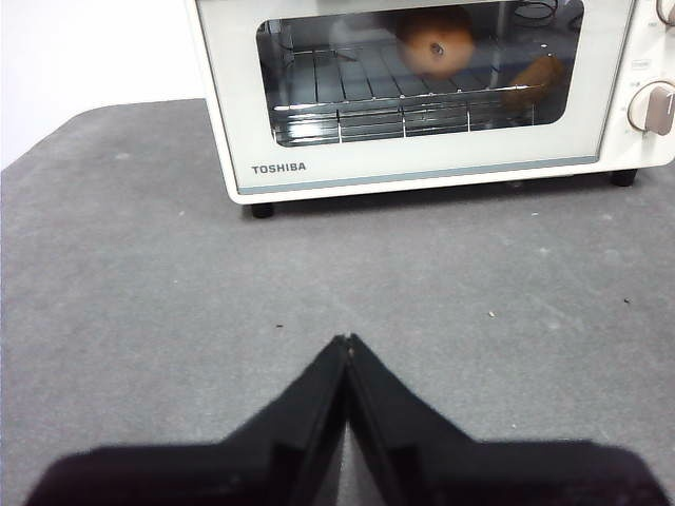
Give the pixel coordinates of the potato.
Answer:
(435,40)

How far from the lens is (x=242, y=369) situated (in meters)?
0.27

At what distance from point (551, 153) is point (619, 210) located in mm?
71

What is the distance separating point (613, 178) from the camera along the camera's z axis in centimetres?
41.4

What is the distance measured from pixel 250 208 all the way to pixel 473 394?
10.40 inches

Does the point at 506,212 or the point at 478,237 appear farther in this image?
the point at 506,212

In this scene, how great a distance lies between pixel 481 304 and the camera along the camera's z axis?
0.995 ft

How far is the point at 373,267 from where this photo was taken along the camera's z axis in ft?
1.13

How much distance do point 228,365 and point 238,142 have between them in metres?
0.17

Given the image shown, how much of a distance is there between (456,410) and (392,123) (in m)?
0.21

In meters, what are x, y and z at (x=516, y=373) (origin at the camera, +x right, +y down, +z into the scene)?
(0.091, 0.064, 0.257)

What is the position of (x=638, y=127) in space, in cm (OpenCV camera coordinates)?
(22.3, -9.6, 36.6)

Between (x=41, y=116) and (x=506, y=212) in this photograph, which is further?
(x=41, y=116)

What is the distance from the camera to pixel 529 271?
0.33 metres

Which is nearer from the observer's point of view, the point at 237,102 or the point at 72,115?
the point at 237,102

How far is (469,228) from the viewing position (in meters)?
0.38

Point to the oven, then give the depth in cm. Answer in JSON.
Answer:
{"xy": [422, 174], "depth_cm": 38.2}

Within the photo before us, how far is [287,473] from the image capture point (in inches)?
2.47

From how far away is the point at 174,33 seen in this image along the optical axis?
69.3cm
